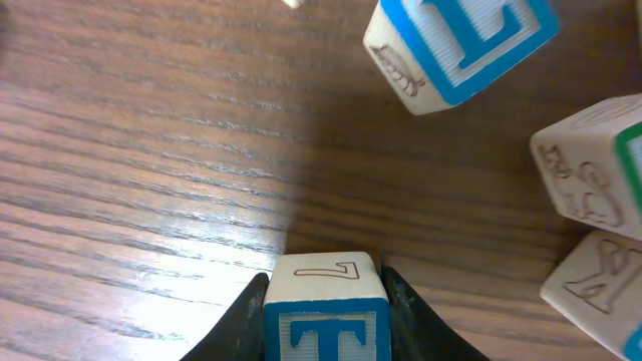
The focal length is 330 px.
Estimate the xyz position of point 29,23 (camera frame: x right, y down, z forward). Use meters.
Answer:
(-0.090, -0.049, 0.101)

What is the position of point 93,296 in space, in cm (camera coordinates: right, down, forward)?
(-7.8, 4.1, 11.2)

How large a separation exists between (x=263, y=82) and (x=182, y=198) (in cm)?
4.6

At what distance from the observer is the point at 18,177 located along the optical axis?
107 millimetres

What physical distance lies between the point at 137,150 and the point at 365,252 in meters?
0.08

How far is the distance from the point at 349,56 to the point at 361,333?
0.256ft

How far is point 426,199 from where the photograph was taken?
106mm

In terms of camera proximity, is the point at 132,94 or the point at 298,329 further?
the point at 132,94

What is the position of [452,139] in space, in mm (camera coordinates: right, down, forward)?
(43, -12, 103)

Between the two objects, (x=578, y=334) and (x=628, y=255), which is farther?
(x=578, y=334)

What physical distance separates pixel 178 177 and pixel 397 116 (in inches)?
2.90

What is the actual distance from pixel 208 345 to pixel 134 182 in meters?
0.07

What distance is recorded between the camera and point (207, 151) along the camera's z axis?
105 mm

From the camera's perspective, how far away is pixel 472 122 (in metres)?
0.10

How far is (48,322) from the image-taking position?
0.11 meters

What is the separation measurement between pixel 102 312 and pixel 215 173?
0.06m

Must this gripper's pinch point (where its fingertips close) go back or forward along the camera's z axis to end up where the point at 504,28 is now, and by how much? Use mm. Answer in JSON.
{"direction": "back", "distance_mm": 25}

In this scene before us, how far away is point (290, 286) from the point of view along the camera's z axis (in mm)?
82

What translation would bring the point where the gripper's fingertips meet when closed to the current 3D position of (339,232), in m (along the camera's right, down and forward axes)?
(0.007, -0.017, 0.013)

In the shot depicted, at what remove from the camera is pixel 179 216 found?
0.354 feet

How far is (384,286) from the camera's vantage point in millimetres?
84

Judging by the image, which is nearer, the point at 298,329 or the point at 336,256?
the point at 298,329

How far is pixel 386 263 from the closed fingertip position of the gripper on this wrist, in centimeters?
2.8

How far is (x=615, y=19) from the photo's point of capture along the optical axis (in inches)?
3.86

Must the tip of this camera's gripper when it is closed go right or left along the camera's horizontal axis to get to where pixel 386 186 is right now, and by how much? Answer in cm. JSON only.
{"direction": "right", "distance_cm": 2.2}
